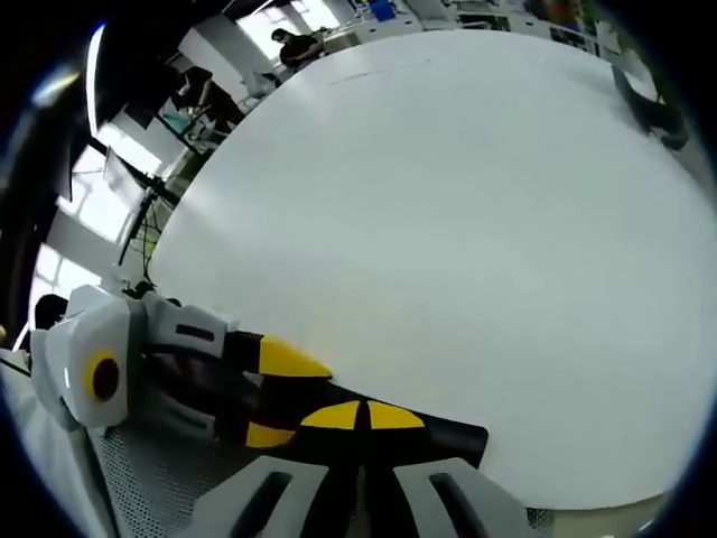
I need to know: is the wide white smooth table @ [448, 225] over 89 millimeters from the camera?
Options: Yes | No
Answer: Yes
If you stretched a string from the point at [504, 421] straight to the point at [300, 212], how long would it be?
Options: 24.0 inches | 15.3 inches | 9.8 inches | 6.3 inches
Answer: 9.8 inches
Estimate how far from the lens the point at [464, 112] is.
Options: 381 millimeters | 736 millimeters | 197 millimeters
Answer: 197 millimeters
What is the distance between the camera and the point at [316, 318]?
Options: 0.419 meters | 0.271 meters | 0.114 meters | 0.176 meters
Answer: 0.176 meters
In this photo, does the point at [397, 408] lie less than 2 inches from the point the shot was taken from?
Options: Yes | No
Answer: No
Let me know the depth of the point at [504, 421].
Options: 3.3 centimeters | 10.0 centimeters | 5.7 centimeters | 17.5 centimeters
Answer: 10.0 centimeters
